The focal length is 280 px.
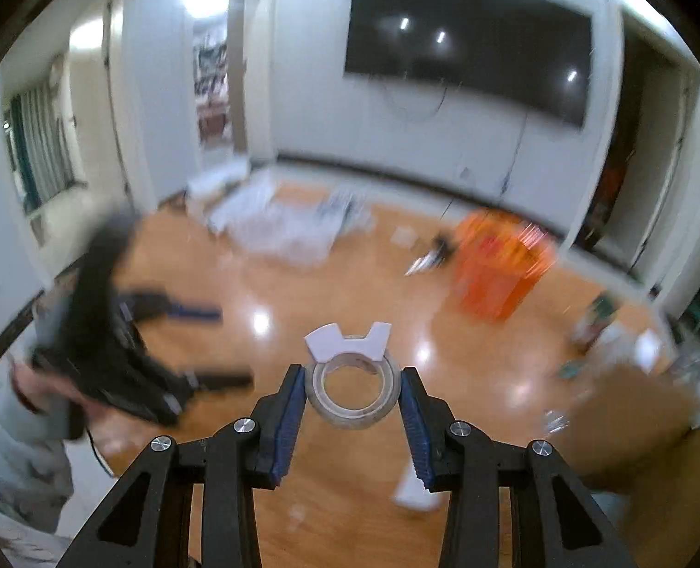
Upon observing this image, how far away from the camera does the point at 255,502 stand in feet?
0.60

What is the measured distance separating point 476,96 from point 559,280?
4.909 feet

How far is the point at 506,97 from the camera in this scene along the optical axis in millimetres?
1204

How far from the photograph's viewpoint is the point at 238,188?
21.43 inches

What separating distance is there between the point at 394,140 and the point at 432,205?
546 millimetres

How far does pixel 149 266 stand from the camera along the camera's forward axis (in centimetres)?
43.0

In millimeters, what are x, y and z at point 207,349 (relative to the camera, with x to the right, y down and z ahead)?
(-175, 78, 309)

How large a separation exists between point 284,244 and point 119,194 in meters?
2.03

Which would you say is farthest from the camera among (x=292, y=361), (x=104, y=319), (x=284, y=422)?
(x=292, y=361)

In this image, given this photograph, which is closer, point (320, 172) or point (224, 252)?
point (224, 252)

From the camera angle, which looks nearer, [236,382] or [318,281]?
[236,382]

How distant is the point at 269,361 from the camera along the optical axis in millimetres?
305

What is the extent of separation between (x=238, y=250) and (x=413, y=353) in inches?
13.27

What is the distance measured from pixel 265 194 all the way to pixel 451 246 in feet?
1.27

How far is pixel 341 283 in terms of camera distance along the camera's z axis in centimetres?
41.3

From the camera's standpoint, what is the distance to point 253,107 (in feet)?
6.83

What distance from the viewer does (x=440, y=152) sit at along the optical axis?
1698 mm

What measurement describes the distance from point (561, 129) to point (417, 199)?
1.11 metres

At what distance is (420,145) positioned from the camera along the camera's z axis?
173.7 cm

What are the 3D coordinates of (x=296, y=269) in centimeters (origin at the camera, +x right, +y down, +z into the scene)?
(-8.2, -2.3, 43.3)

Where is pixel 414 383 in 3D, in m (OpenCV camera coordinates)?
(0.024, 0.036, 0.098)

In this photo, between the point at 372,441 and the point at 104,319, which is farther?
the point at 372,441

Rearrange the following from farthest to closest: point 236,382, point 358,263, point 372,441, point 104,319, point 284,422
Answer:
point 358,263
point 372,441
point 236,382
point 104,319
point 284,422
